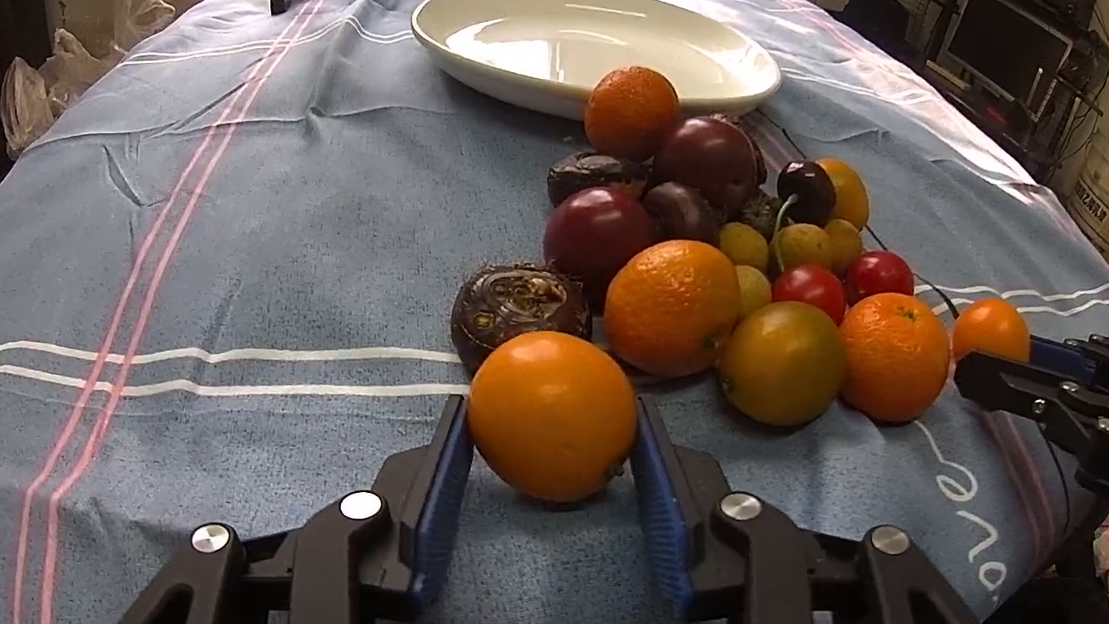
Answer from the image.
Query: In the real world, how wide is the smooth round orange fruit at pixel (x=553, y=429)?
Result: 3.7 cm
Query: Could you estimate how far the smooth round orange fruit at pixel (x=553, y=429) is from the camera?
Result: 9.9 cm
